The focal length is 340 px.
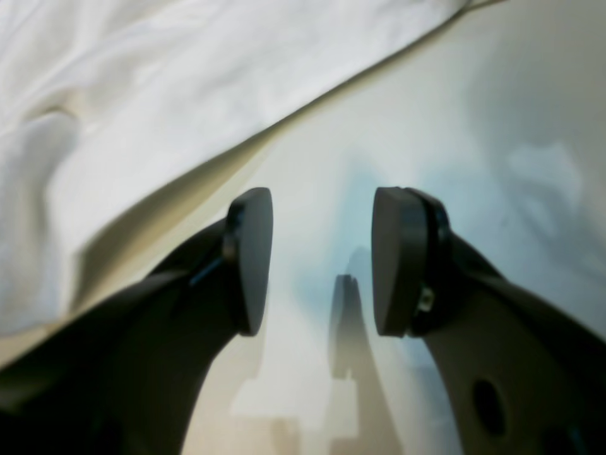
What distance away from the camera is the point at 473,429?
7.2 cm

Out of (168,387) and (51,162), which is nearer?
(168,387)

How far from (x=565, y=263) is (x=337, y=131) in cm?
14.1

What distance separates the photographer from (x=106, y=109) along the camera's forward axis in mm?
235

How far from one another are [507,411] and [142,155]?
0.725ft

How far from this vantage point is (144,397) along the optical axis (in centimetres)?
6.7

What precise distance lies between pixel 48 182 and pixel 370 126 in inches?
7.96

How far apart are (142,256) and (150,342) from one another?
15.4 cm

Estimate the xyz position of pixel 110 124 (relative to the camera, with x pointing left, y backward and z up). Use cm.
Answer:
(12.2, -23.1, 6.5)

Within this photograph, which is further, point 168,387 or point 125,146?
point 125,146

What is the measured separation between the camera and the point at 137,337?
65 mm

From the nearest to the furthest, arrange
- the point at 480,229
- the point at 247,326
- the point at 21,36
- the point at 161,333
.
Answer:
the point at 161,333, the point at 247,326, the point at 480,229, the point at 21,36

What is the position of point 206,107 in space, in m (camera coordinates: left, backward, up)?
(0.058, -0.217, 0.073)

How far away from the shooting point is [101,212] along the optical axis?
0.703ft

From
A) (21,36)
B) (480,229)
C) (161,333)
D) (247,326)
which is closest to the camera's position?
(161,333)

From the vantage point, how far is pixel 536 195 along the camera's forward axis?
0.17 metres

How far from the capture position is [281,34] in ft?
0.72

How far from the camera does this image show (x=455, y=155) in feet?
0.60

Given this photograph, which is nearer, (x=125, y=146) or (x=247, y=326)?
(x=247, y=326)

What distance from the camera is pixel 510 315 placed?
0.06 meters

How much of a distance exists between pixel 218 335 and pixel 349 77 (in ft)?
0.56

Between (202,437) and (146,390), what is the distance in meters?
0.13

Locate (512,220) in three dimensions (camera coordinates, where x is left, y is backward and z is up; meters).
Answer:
(-0.111, -0.171, 0.004)
